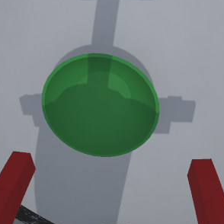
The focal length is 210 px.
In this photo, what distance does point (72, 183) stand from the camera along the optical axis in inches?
11.47

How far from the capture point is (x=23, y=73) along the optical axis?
8.24 inches

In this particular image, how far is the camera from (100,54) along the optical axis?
0.159 m

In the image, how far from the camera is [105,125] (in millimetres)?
224

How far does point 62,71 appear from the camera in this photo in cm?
17.8

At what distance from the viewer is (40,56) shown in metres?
0.197

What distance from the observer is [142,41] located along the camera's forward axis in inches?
7.11
